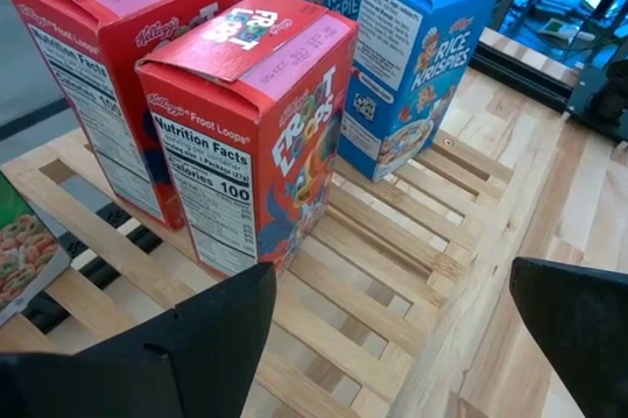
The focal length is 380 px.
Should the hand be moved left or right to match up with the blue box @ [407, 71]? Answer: The blue box @ [407, 71]? right.
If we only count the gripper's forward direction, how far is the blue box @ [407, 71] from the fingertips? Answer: 108mm from the fingertips.
